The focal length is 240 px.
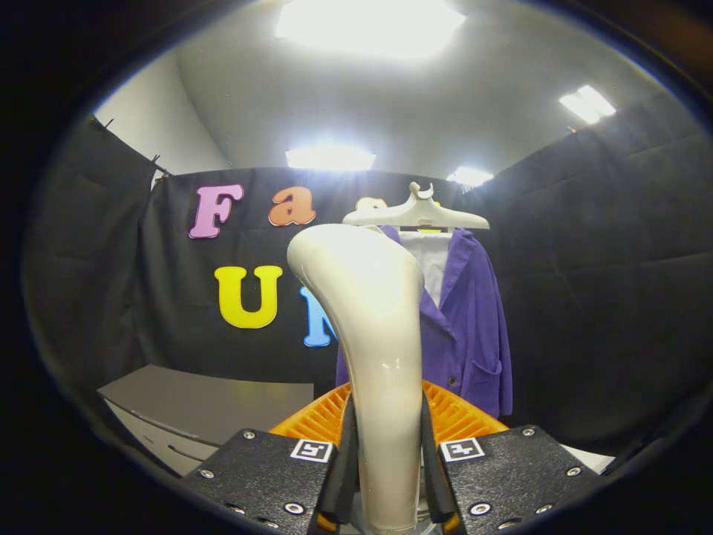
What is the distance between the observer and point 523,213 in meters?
0.866

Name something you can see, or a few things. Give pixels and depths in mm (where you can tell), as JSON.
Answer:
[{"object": "white garment steamer", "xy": [374, 328], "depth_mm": 113}, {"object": "pale hanger", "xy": [417, 215]}, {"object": "grey table", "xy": [201, 405]}, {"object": "purple jacket", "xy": [470, 328], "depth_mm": 481}]

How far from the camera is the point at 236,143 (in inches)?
82.95

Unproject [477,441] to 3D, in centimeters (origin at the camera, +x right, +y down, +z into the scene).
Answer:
(4.0, 6.9, 5.5)

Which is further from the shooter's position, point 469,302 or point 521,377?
point 521,377

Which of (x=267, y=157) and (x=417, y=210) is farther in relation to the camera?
(x=267, y=157)

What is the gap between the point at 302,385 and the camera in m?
0.526

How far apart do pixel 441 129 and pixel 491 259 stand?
6.167ft

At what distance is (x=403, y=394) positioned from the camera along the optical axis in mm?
99

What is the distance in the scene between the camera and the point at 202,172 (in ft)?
3.331

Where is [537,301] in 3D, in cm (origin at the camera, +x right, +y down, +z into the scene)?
(71.3, 14.9, 76.6)

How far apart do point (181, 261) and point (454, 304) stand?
3.649ft

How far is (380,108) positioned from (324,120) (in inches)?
21.82

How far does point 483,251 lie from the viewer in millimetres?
547

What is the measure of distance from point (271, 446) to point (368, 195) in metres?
1.270

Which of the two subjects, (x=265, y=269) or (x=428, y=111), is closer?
(x=265, y=269)

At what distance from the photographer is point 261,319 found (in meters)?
0.976

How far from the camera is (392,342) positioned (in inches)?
4.35
